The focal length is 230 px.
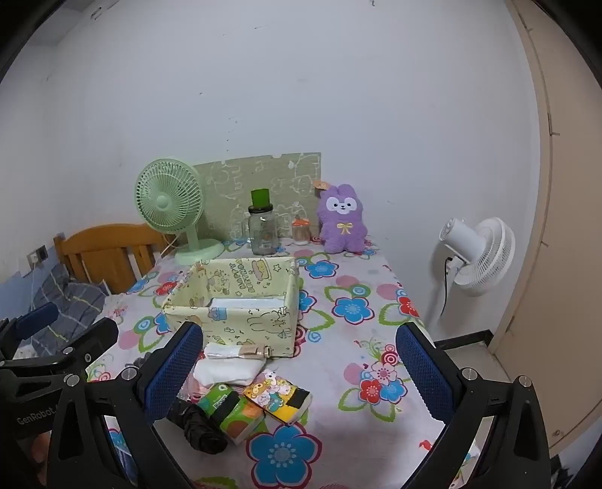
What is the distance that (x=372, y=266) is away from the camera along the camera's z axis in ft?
1.884

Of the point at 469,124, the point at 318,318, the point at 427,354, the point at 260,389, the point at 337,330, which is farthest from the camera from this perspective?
the point at 469,124

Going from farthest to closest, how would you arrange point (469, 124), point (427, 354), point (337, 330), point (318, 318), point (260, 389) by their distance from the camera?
point (469, 124) → point (318, 318) → point (337, 330) → point (260, 389) → point (427, 354)

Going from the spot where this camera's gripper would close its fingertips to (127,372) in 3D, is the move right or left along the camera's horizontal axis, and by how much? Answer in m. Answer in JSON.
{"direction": "left", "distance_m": 0.063}

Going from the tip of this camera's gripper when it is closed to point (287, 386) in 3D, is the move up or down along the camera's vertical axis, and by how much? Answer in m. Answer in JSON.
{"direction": "down", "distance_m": 0.125}

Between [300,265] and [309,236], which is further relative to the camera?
[309,236]

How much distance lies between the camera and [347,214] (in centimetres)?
64.7

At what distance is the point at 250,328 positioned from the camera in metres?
0.305

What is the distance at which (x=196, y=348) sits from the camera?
94mm

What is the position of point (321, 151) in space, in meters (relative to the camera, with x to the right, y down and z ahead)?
(0.070, -0.337, 0.681)

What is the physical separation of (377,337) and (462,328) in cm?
102.9

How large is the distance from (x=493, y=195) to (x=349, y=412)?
99.4 centimetres

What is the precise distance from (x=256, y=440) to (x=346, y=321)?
254mm

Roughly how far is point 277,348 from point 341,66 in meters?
0.802

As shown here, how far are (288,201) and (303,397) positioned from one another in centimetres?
62.5

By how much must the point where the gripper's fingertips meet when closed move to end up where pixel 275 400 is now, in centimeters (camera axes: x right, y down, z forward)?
(-3.0, 13.5, 11.0)

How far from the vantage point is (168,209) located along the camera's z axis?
1.742 feet

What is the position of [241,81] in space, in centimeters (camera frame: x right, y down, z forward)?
(-18.7, -57.2, 57.6)

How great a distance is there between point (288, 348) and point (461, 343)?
128.1cm

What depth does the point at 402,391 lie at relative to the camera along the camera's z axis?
0.253 m

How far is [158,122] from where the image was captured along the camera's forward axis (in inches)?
24.45

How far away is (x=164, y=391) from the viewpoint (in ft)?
0.208

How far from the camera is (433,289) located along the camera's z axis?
34.84 inches

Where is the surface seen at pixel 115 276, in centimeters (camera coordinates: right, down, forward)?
(-89.6, 9.2, 86.9)

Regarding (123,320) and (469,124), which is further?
(469,124)

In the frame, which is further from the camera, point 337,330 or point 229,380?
point 337,330

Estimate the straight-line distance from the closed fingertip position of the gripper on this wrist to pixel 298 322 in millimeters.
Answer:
290
